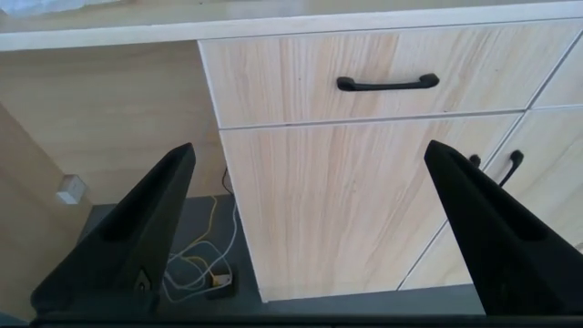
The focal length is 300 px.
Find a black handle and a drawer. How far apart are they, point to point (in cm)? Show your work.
Black handle: pixel (428, 82), depth ≈ 36.1 cm
Drawer: pixel (271, 74), depth ≈ 33.8 cm
Gap in the image plane ≈ 18.8 cm
Depth gap = 36.1 − 33.8 = 2.3 cm
Total distance = √(gap in the image plane² + depth gap²) = √(18.8² + 2.3²) = 18.9 cm
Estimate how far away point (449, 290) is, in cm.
103.4
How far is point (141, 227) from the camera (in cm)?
7.9
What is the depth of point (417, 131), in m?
0.44
